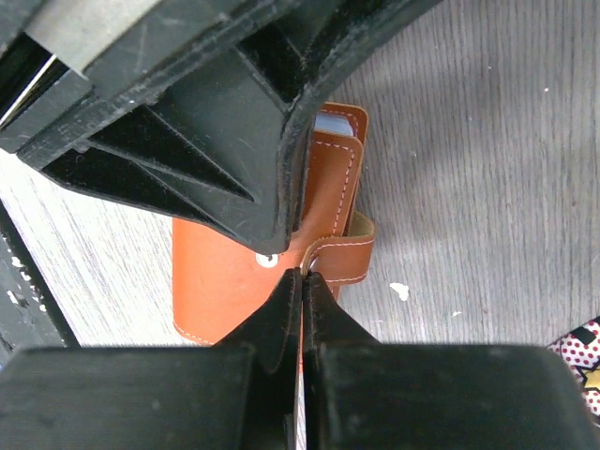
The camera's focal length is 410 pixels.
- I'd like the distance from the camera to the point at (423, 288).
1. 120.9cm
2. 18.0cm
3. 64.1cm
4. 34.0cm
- 2
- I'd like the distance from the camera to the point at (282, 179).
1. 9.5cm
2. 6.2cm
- 1
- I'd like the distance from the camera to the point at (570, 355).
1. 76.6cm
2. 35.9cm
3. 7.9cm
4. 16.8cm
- 4
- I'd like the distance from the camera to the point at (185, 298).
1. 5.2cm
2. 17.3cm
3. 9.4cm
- 2
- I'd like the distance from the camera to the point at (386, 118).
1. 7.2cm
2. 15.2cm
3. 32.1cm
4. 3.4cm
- 2
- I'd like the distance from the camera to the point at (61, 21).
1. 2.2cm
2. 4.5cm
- 2
